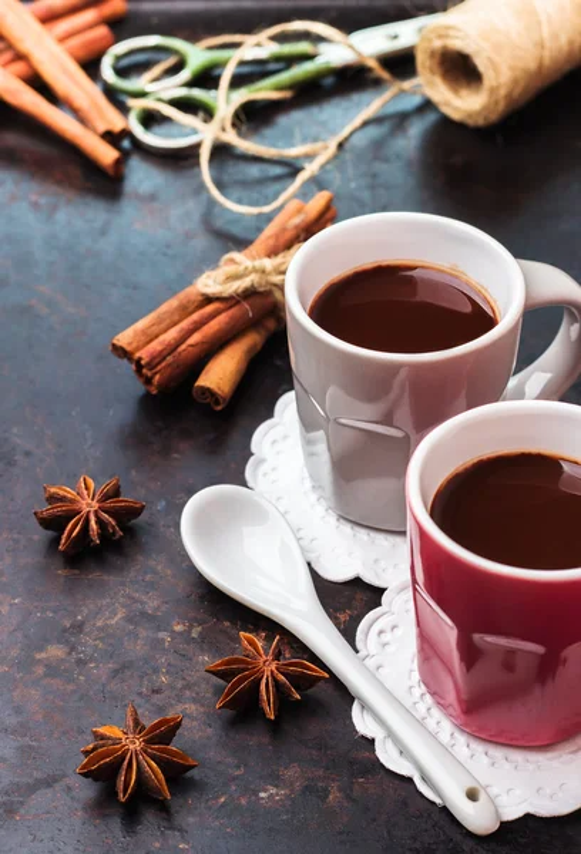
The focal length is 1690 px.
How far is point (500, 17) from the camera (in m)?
0.576
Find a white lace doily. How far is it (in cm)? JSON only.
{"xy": [313, 513], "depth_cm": 47.3}
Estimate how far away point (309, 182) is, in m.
0.584
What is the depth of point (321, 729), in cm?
42.6
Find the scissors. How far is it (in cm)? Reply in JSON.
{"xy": [215, 59], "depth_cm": 61.8}
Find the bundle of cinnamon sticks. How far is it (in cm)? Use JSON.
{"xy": [217, 319], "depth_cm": 51.0}
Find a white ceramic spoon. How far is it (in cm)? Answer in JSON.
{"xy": [292, 602], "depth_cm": 44.4}
